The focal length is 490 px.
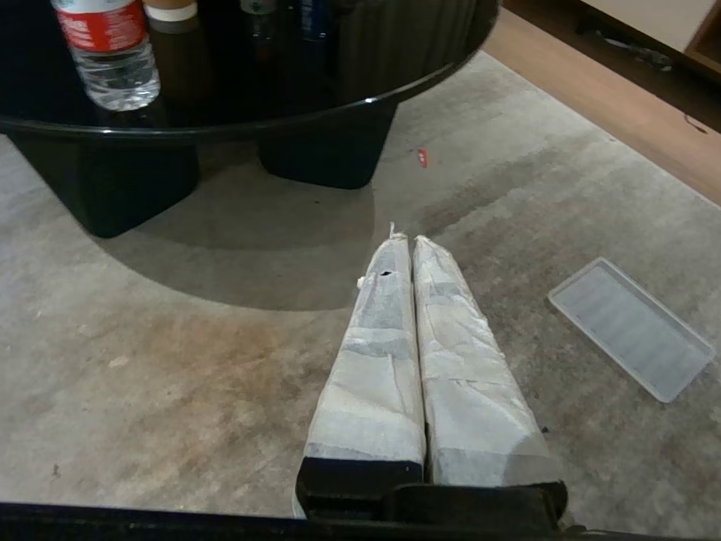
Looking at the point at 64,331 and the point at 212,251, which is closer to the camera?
the point at 64,331

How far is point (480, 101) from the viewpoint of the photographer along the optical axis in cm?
131.6

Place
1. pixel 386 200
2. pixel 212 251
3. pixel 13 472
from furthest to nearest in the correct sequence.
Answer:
pixel 386 200
pixel 212 251
pixel 13 472

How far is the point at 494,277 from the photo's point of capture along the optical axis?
3.076ft

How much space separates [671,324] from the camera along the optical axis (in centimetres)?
90.6

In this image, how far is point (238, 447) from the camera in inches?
27.37

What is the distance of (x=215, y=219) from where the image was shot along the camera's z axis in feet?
3.16

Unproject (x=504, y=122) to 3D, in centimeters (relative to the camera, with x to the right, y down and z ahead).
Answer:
(37.7, -38.9, 127.1)

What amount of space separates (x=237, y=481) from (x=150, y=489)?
4.55 inches

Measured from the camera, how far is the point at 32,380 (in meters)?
0.73

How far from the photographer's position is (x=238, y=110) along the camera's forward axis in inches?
18.81

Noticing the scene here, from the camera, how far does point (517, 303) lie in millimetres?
904

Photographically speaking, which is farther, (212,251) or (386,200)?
(386,200)

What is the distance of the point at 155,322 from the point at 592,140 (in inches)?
44.57

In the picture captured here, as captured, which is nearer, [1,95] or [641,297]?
[1,95]

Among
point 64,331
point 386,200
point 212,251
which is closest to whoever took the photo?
point 64,331

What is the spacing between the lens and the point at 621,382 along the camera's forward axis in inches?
32.34

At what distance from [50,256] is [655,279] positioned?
1163 millimetres

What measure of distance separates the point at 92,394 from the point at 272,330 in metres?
0.28

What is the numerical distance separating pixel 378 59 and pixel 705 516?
2.591 ft

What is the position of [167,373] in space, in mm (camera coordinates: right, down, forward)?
(-303, 161, 755)

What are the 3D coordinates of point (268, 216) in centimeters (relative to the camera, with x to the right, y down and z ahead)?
(-18.7, -11.0, 98.3)

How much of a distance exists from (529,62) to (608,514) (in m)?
1.29
